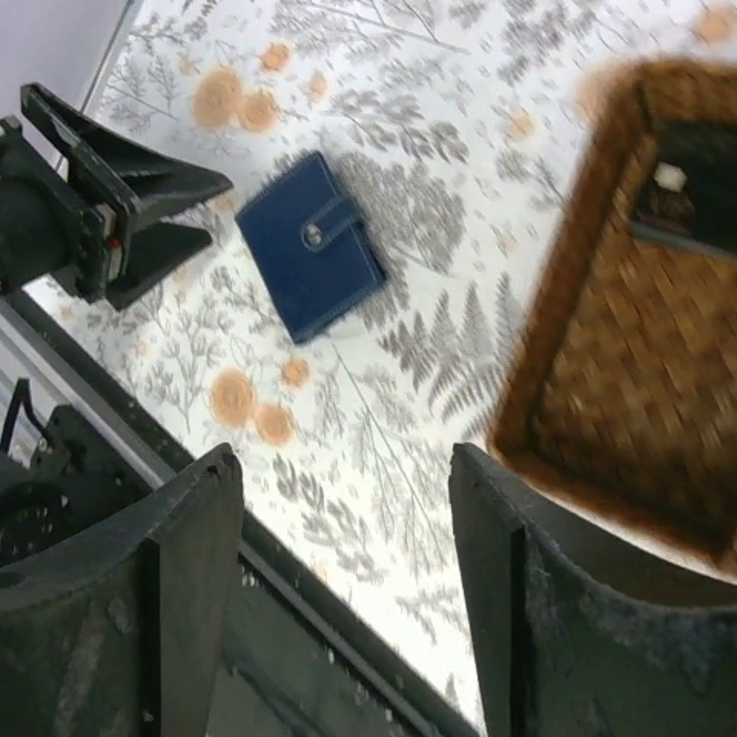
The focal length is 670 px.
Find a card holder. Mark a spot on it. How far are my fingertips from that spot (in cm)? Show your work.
Where the fingertips would meet: pixel (345, 458), depth ≈ 14.9 cm
Card holder: pixel (300, 221), depth ≈ 42.6 cm
Forward = object depth - fingertip depth = 42.6 - 14.9 = 27.7 cm
Right of the fingertips ≈ -3.0 cm
Down from the fingertips ≈ -11.7 cm
Straight-line distance = √(forward² + right² + down²) = √(27.7² + (-3.0)² + (-11.7)²) = 30.2 cm
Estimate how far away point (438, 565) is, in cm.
39.3
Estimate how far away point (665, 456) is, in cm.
33.5
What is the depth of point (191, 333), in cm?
49.0
